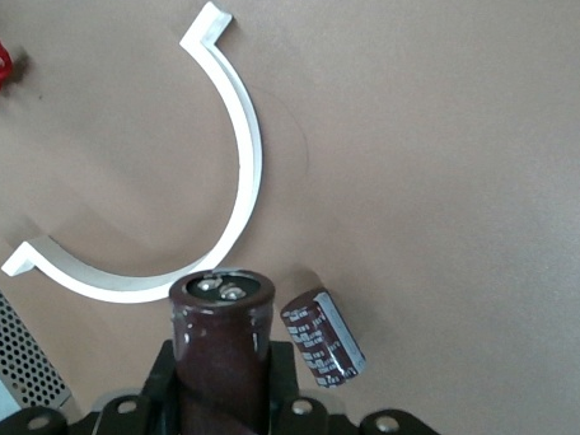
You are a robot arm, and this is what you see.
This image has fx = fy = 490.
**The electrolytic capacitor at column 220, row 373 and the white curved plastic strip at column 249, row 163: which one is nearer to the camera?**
The electrolytic capacitor, I think.

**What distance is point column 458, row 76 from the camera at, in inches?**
Close to 9.8 inches.

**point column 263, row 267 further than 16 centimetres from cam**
Yes.

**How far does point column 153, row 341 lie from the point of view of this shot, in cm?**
It's roughly 31.0 centimetres from the lens.

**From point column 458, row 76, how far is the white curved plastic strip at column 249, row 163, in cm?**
Somewhere around 11.3 centimetres.

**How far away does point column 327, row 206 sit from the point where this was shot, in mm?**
274 millimetres, roughly.

